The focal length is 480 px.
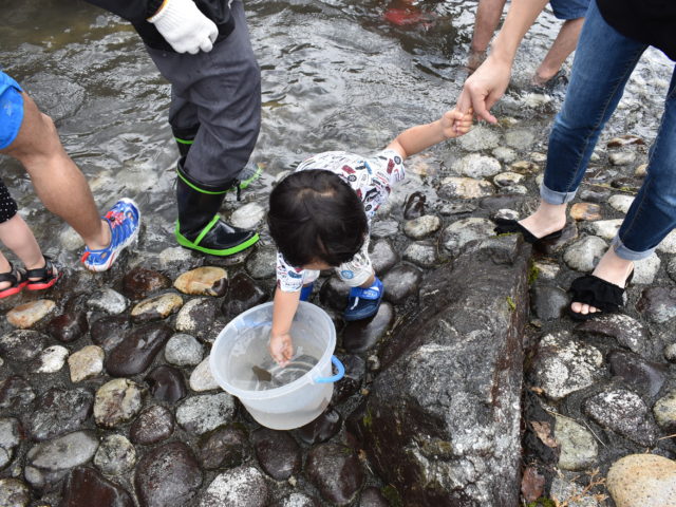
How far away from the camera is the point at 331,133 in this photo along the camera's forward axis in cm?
375

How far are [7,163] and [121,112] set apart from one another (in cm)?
92

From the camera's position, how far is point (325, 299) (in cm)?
255

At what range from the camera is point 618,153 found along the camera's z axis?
3.36 m

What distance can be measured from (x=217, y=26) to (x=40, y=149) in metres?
0.97

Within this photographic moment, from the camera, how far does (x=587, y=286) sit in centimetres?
225

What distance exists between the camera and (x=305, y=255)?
172cm

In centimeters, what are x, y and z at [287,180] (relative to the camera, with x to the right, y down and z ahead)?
(-18, -26, 174)

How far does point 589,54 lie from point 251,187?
2.15 m

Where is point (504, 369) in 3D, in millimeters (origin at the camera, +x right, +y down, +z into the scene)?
(617, 429, 1794)

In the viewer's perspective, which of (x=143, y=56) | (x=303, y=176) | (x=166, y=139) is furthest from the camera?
(x=143, y=56)

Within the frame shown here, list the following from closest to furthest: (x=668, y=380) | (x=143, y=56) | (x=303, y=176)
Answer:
1. (x=303, y=176)
2. (x=668, y=380)
3. (x=143, y=56)

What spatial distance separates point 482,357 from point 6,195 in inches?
93.2

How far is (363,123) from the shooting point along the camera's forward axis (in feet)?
12.6

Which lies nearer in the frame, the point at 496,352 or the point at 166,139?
the point at 496,352

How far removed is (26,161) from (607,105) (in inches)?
101

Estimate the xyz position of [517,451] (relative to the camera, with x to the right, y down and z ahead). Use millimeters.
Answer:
(618, 683, 1669)

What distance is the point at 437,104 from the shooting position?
4023 millimetres

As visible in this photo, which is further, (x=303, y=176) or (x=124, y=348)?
(x=124, y=348)

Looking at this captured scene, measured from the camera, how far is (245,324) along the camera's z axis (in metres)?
2.13

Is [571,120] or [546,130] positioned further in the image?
[546,130]

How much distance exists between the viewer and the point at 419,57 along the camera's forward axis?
4562 millimetres

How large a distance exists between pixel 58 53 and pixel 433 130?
13.5ft
